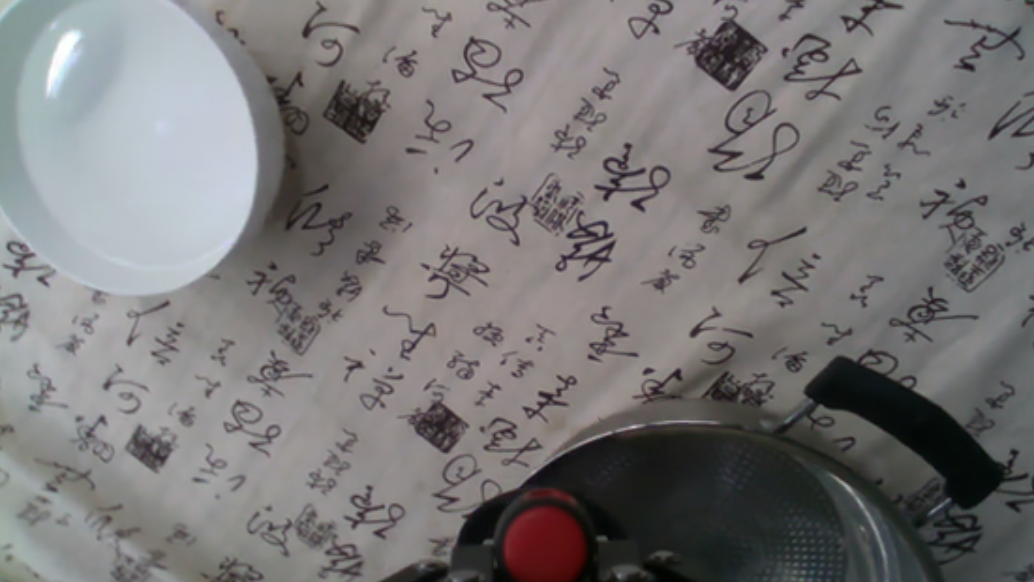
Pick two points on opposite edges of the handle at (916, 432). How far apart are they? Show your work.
True size ≈ 10.3 cm
Edge pixels: (825, 366), (994, 488)
Apparent size = √((994 − 825)² + (488 − 366)²) = 208 px
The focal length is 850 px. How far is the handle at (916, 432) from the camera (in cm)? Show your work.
Depth = focal length × true size / apparent size = 850 × 10.3 / 208 = 42.1 cm
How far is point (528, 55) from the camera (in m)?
0.509
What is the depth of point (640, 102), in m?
0.506
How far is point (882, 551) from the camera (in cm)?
51.7
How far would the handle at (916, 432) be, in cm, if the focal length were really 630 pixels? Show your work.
Depth = focal length × true size / apparent size = 630 × 10.3 / 208 = 31.2 cm
